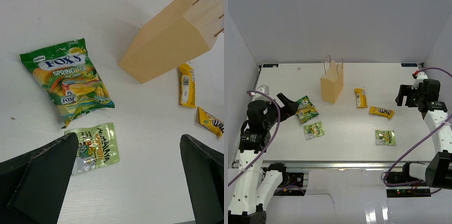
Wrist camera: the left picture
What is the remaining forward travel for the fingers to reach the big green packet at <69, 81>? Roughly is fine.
Approximately 19 cm

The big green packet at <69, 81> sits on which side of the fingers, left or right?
Left

